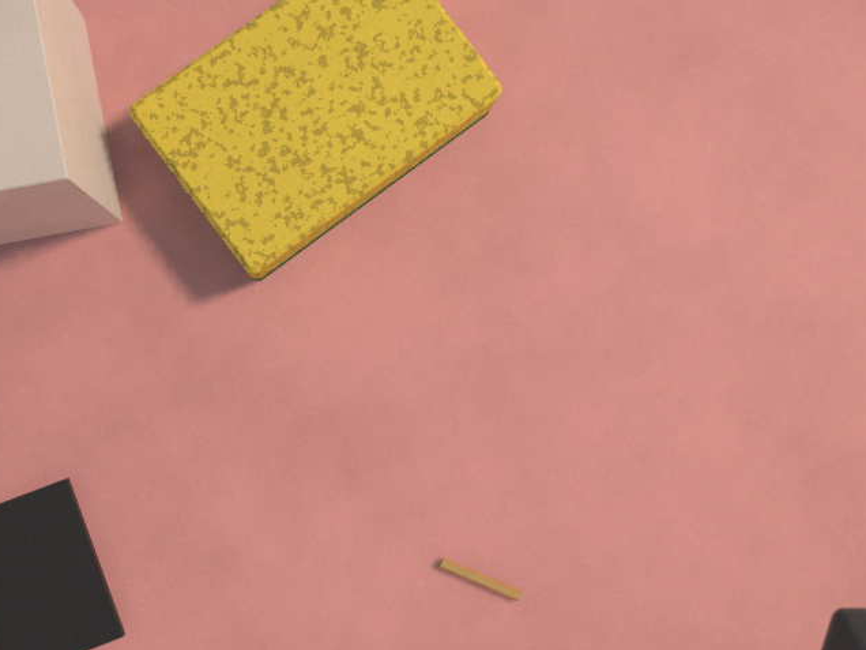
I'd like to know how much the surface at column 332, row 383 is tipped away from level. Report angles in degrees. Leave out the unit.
0
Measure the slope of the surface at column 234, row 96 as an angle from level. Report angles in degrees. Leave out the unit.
0
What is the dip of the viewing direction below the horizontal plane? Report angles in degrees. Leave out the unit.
82
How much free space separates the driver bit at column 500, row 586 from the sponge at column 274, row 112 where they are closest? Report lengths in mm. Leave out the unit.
124
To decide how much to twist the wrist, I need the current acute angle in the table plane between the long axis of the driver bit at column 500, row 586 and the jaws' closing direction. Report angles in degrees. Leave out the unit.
22
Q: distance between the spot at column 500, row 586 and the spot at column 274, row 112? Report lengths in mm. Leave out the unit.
192
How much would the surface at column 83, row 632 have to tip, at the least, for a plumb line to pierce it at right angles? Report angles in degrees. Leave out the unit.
0
